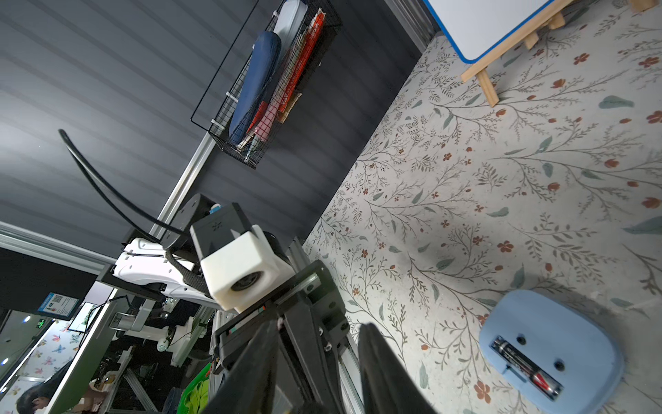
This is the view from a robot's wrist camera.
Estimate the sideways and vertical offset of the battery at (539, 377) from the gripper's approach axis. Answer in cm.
20.7 cm right and 14.9 cm down
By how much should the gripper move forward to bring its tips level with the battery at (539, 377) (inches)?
2.7 in
